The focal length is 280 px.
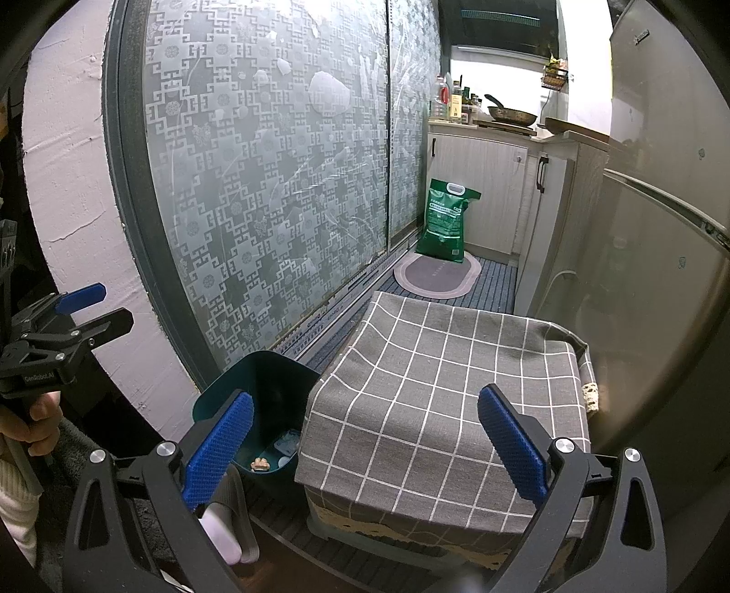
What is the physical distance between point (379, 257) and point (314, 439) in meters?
1.037

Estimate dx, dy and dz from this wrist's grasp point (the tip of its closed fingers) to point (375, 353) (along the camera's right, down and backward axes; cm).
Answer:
(1.1, 1.3, -17.3)

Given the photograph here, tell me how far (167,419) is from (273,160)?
60.8 cm

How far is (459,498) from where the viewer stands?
183mm

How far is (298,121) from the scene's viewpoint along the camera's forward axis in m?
0.562

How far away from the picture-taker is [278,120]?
0.512 m

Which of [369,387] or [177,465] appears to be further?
[369,387]

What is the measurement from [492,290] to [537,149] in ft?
2.494

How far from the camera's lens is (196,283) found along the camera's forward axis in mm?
486

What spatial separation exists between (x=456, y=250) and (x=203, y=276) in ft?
4.098

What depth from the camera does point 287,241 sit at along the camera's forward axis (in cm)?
68.9

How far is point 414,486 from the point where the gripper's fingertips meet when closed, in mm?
137

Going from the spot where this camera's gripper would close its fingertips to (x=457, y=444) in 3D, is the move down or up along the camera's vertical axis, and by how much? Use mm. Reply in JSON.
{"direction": "down", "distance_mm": 77}

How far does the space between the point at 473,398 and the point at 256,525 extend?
580mm

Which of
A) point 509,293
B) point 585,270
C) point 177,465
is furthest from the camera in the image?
point 509,293

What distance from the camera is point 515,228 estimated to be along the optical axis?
1300mm

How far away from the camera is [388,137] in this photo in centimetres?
95.8

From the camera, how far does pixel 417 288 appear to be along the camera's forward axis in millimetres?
1238

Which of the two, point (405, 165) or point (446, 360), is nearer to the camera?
point (446, 360)

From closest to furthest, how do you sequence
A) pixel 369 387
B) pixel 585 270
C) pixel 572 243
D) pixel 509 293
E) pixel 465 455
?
pixel 465 455 < pixel 369 387 < pixel 585 270 < pixel 572 243 < pixel 509 293

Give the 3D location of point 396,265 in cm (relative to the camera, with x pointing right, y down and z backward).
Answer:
(16.1, -21.0, -137.2)

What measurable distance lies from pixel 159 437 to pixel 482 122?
1.706 m

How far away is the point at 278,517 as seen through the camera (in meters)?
0.486

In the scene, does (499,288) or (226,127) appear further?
(499,288)

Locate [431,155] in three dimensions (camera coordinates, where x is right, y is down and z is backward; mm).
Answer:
(362, -815, -1309)

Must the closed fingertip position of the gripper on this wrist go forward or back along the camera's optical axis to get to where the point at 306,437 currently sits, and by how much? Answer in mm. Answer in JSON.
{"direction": "forward", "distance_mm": 99}

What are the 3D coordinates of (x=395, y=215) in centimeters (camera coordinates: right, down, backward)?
(15.5, -45.5, -133.3)
